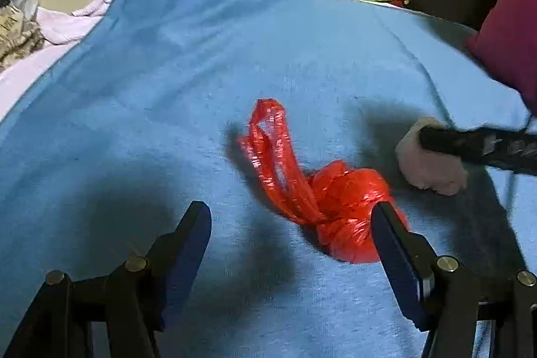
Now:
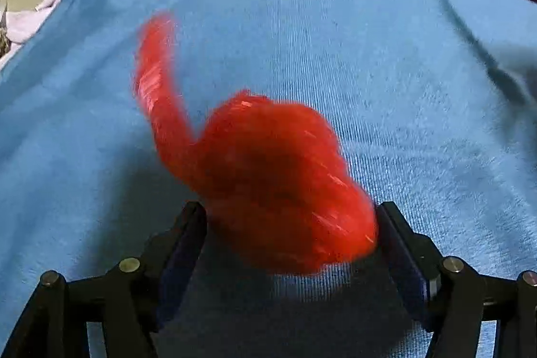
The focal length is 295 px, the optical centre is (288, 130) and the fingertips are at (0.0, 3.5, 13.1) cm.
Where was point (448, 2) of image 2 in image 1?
[435, 87]
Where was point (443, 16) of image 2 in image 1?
[429, 99]
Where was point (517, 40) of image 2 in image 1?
[483, 120]
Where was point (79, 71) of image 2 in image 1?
[150, 93]
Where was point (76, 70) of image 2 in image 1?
[147, 91]
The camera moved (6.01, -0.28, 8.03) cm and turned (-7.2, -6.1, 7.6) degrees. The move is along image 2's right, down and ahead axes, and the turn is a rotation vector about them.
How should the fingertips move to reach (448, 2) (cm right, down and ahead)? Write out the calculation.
Same point in image 1: (435, 87)
Lens distortion: too large to triangulate
Depth by eye ≈ 22.3 cm
Right of the camera ≈ 14.8 cm
Down from the camera ≈ -11.8 cm
From the fingertips = (right, down, depth) - fingertips = (14.8, -11.8, 22.3) - (0.0, 3.5, 13.1) = (14.8, -15.3, 9.2) cm
Would closing now pinch that exact spot? no
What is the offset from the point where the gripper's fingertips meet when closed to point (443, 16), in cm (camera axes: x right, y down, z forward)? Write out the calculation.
Same point in image 1: (429, 99)
Lens distortion: too large to triangulate
Depth by eye ≈ 21.2 cm
Right of the camera ≈ 13.2 cm
Down from the camera ≈ -9.7 cm
From the fingertips = (right, down, depth) - fingertips = (13.2, -9.7, 21.2) - (0.0, 3.5, 13.1) = (13.2, -13.2, 8.1) cm
Would closing now pinch that exact spot? no
